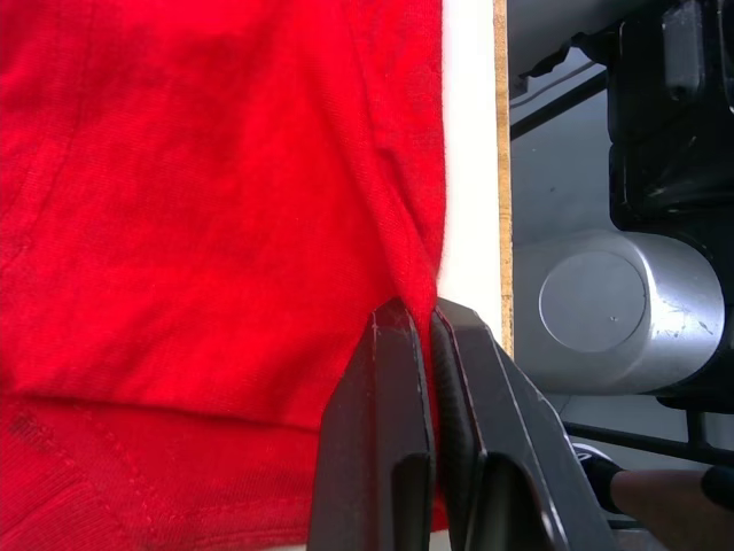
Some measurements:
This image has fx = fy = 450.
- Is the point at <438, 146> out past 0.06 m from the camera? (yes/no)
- yes
